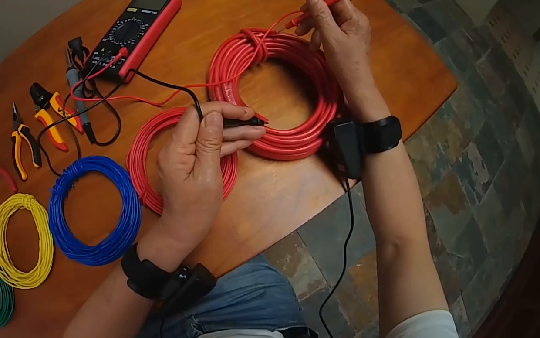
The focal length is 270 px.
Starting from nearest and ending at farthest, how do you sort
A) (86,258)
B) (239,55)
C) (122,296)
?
(122,296), (86,258), (239,55)

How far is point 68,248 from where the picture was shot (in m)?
0.255

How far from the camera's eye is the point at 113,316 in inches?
7.65

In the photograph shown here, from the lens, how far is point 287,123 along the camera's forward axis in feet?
1.129

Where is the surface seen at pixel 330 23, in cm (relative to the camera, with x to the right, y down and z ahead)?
(7.2, -15.4, 25.6)

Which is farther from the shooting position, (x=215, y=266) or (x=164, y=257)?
(x=215, y=266)

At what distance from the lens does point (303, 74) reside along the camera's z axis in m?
0.373

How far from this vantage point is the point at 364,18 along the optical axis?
25.0cm

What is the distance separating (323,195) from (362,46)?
0.591 ft

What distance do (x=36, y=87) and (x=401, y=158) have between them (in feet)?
1.838

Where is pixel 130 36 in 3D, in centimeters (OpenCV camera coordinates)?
(-20.0, -20.1, 32.5)

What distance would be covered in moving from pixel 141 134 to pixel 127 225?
113 millimetres

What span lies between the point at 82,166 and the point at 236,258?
0.743ft

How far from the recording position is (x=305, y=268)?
3.365ft

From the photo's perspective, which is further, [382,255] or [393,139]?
[382,255]

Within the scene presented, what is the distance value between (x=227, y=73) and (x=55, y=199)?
28.4 cm

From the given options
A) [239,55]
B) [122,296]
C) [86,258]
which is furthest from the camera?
[239,55]

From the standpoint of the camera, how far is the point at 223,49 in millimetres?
327

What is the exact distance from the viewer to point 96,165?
0.928 feet

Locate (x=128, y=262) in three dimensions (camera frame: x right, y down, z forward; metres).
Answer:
(-0.127, 0.089, 0.212)

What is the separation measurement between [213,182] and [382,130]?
0.638ft

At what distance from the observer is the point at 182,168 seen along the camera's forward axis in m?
0.203

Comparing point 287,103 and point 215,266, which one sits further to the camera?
point 287,103
